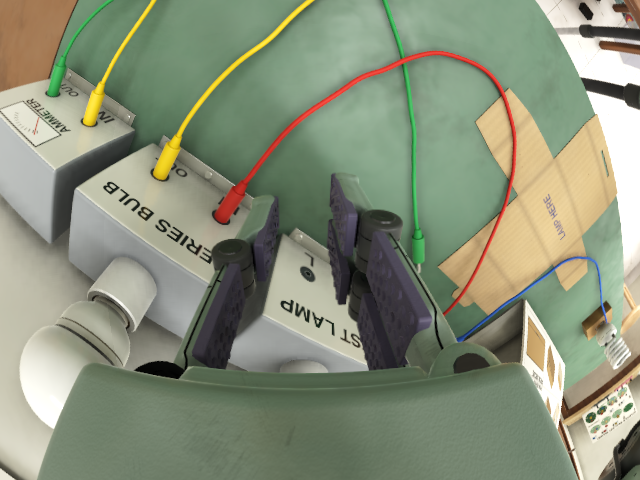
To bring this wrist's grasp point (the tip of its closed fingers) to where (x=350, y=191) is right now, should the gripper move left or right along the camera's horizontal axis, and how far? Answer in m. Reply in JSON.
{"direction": "right", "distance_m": 0.020}

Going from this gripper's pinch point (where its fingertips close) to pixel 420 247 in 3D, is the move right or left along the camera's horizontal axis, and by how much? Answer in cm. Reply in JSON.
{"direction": "right", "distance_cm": 10.0}

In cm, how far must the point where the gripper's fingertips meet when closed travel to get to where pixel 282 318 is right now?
7.5

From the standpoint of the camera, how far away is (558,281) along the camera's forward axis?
281mm

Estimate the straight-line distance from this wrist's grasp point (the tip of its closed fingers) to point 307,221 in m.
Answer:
0.113

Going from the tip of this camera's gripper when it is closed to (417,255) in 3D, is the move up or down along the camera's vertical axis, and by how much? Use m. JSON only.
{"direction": "down", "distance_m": 0.020}

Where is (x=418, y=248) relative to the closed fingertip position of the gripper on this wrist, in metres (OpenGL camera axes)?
(0.098, -0.014, -0.111)

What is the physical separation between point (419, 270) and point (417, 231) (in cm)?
4.7

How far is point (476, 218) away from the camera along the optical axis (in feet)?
0.769

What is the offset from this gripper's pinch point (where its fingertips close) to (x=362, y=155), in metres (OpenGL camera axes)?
(0.041, 0.061, -0.078)

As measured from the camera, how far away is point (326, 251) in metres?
0.257

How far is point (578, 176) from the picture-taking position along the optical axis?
197mm

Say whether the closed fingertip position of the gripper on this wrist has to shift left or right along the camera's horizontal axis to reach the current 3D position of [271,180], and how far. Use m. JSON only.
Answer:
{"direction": "left", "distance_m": 0.032}

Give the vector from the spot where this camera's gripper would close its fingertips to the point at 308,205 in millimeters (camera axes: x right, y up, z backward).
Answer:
(-2, 24, -103)

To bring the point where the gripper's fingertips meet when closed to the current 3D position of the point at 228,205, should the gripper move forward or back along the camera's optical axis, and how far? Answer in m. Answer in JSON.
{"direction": "forward", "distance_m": 0.059}

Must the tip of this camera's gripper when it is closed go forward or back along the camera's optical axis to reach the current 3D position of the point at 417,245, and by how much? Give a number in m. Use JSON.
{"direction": "forward", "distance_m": 0.109}

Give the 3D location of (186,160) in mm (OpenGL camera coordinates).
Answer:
(-114, 68, -209)

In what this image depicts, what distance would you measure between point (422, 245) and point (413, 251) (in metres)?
0.011

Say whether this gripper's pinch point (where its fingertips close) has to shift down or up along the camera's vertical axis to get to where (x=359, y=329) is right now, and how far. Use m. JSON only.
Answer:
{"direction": "down", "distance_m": 0.040}
